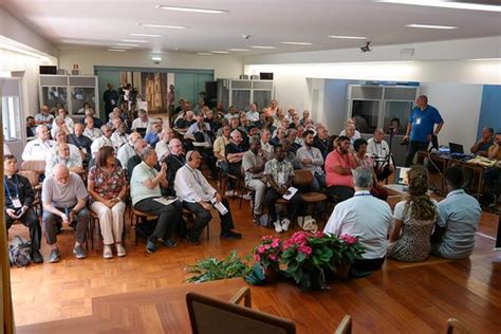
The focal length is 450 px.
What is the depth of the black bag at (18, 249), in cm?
510.9
